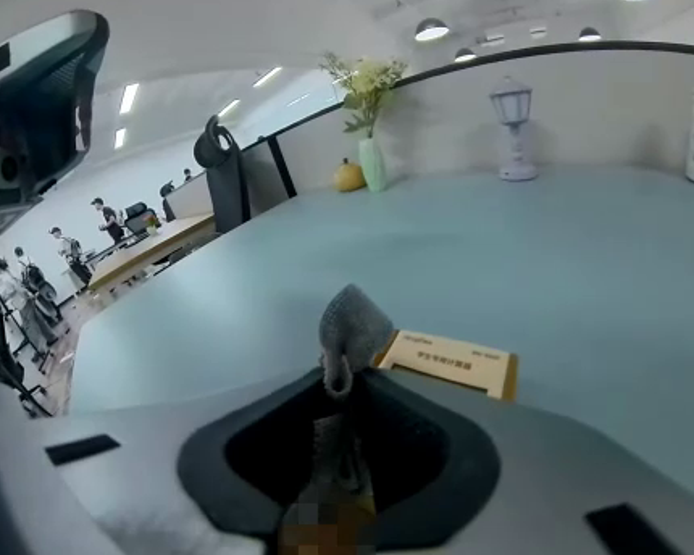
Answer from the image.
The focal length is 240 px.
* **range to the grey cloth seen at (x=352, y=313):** 10.6 cm.
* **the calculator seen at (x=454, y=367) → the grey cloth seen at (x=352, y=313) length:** 7.0 cm.
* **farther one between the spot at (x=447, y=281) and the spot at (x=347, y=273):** The spot at (x=347, y=273).
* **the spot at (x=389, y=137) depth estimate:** 58.7 cm.
